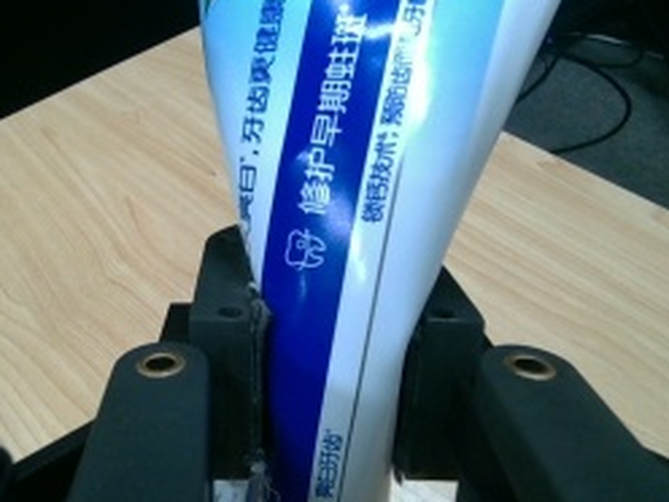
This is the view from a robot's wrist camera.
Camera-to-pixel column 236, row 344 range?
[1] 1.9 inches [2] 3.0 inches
2
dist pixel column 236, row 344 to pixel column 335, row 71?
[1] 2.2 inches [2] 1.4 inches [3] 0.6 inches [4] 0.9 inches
2
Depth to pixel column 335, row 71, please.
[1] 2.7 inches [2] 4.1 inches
1
